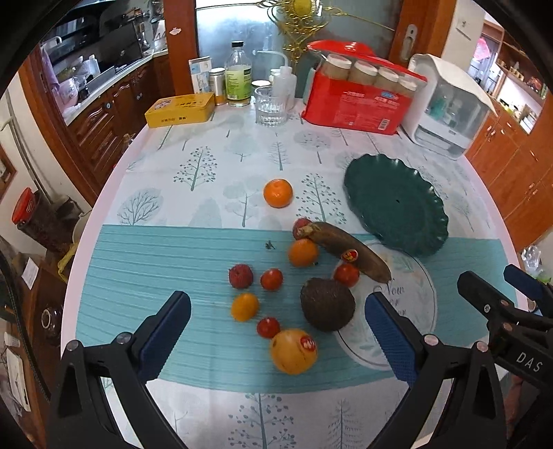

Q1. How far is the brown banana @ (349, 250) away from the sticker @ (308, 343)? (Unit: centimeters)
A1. 13.6 cm

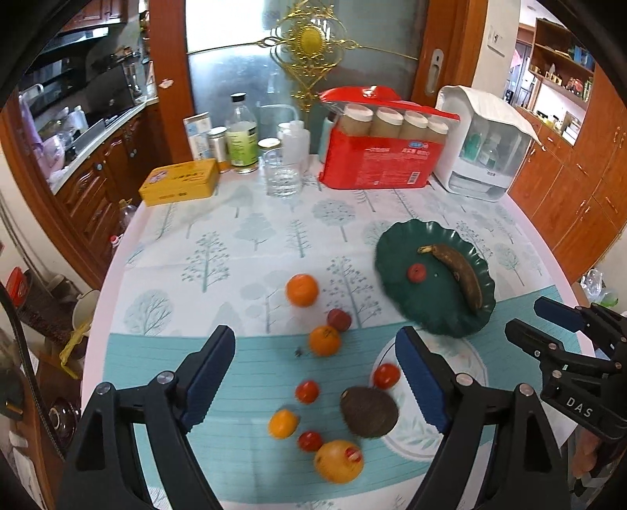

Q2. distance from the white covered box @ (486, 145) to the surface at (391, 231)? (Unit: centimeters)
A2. 39.2 cm

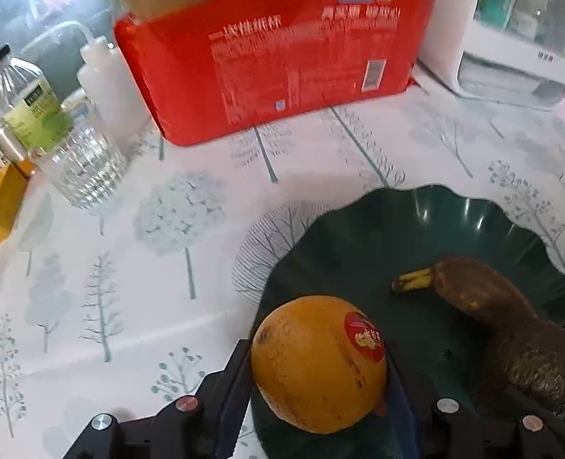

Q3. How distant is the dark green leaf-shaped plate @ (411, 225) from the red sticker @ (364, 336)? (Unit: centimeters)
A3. 12.8 cm

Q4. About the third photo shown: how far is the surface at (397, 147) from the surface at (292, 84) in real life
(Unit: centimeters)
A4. 11.3 cm

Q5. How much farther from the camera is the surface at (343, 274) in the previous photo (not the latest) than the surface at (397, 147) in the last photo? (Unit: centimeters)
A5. 12.3 cm

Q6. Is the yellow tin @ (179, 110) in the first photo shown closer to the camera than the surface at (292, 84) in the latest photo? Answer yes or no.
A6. no

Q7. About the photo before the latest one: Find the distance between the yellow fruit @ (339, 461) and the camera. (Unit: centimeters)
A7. 18.1 cm

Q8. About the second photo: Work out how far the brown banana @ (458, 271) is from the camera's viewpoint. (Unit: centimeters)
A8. 36.1 cm

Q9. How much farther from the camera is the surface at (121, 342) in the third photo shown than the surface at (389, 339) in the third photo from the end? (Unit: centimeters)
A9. 10.7 cm

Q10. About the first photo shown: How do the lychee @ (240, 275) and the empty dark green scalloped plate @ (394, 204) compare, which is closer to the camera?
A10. the lychee

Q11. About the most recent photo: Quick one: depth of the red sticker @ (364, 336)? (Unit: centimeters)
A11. 9.0 cm

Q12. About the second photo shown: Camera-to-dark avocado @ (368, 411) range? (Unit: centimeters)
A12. 21.8 cm

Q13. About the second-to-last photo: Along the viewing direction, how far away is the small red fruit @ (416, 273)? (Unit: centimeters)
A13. 35.4 cm

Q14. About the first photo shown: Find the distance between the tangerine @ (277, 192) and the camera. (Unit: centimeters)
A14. 31.9 cm

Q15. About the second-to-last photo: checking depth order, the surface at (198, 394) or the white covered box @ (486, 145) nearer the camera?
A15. the surface at (198, 394)

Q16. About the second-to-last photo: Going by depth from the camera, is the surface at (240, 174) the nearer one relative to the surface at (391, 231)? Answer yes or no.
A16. no

